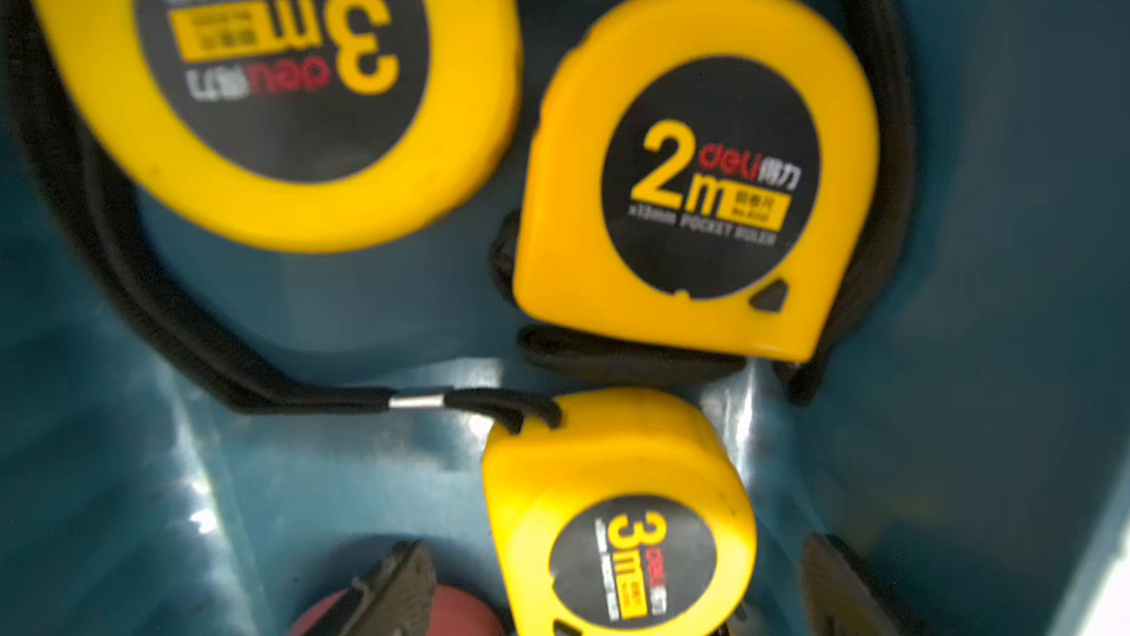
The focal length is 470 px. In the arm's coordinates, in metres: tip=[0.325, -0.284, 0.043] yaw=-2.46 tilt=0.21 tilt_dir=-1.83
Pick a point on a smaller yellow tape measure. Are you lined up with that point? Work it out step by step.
Smaller yellow tape measure: at (624, 525)
Spot straight below the gripper: (598, 555)
Error right in the picture ≈ 0.004 m
Error up in the picture ≈ 0.011 m
Picture right, in the arm's axes = (cos(yaw), sin(yaw)) = (cos(-2.46), sin(-2.46)) = (-0.777, -0.630)
Picture up, in the arm's axes = (-sin(yaw), cos(yaw)) = (0.630, -0.777)
Move = error right · picture right + error up · picture up = 0.004 · (-0.777, -0.630) + 0.011 · (0.630, -0.777) = (0.004, -0.011) m
Goal = tip + move = (0.325, -0.284) + (0.004, -0.011) = (0.329, -0.295) m
Length of the move = √(0.004² + (-0.011)²) = 0.012 m
Lined up (within 0.02 m)? 0.012 < 0.02, so yes
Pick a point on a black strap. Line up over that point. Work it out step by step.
Black strap: at (90, 197)
Spot straight below the gripper: (598, 555)
Error right in the picture ≈ -0.082 m
Error up in the picture ≈ 0.067 m
Picture right, in the arm's axes = (cos(yaw), sin(yaw)) = (cos(-2.46), sin(-2.46)) = (-0.777, -0.630)
Picture up, in the arm's axes = (-sin(yaw), cos(yaw)) = (0.630, -0.777)
Move = error right · picture right + error up · picture up = -0.082 · (-0.777, -0.630) + 0.067 · (0.630, -0.777) = (0.106, 0.000) m
Goal = tip + move = (0.325, -0.284) + (0.106, 0.000) = (0.431, -0.284) m
Length of the move = √(0.106² + 0.000²) = 0.106 m
Lined up before moving (within 0.02 m)? 0.106 ≥ 0.02, so no
